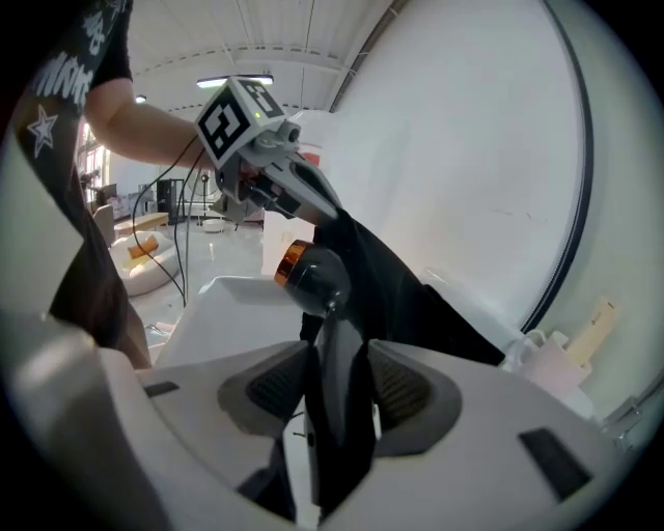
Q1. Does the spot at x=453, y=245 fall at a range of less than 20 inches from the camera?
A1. yes

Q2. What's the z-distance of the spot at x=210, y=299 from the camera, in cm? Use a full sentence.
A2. The depth of the spot at x=210, y=299 is 19.2 centimetres.

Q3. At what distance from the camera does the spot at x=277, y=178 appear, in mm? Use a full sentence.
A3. From the viewpoint of this photo, the spot at x=277, y=178 is 133 millimetres away.

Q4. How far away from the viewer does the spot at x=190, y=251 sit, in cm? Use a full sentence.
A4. From the viewpoint of this photo, the spot at x=190, y=251 is 167.4 centimetres away.

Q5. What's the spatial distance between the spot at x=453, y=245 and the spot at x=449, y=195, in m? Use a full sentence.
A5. Going straight from the spot at x=453, y=245 to the spot at x=449, y=195 covers 0.139 metres.

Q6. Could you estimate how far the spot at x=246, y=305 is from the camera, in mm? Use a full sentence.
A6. In camera coordinates, the spot at x=246, y=305 has a depth of 233 millimetres.

